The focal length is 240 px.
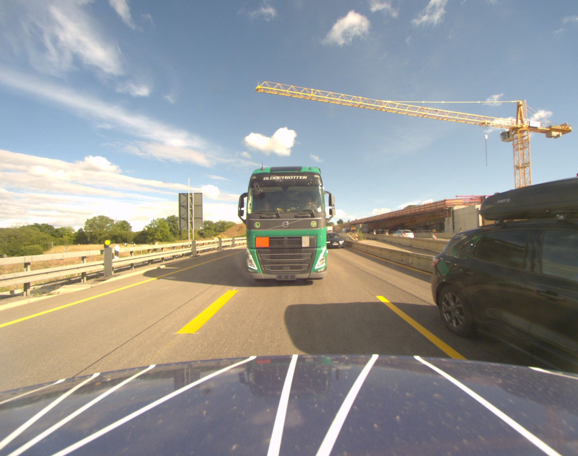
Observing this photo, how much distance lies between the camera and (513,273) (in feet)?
8.71

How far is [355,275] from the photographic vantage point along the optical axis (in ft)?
29.4

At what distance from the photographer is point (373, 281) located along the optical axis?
790 centimetres

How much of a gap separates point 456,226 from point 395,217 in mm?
60742

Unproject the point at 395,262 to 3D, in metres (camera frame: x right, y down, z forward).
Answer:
(5.17, 1.67, 11.33)

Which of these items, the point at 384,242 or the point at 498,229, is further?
the point at 384,242

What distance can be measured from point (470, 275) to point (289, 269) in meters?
4.39

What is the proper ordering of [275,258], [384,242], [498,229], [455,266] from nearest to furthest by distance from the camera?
[498,229] < [455,266] < [275,258] < [384,242]

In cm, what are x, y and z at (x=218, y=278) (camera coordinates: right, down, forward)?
(-276, 198, 930)

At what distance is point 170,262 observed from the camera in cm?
1502

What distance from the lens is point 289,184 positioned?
22.4ft

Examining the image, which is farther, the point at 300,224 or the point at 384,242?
the point at 384,242

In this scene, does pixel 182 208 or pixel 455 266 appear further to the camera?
pixel 182 208

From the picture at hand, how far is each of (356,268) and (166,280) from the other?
312 inches

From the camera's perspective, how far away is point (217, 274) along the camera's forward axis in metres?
10.3

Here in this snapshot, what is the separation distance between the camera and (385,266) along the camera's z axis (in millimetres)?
10911

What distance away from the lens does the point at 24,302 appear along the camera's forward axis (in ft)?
22.2

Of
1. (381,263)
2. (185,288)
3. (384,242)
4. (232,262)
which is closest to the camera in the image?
(185,288)

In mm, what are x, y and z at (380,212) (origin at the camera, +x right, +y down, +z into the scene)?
(26035, -4403, 66824)

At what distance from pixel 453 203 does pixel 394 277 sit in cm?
3753

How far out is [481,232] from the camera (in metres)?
3.35

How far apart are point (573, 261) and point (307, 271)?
16.1ft

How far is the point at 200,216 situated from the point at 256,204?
1313cm
